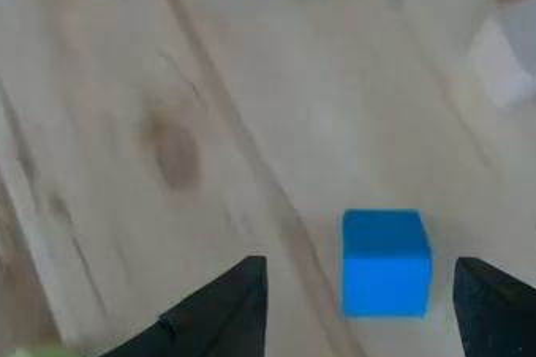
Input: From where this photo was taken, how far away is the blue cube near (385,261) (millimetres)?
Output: 179 millimetres
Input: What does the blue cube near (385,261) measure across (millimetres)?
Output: 31 millimetres
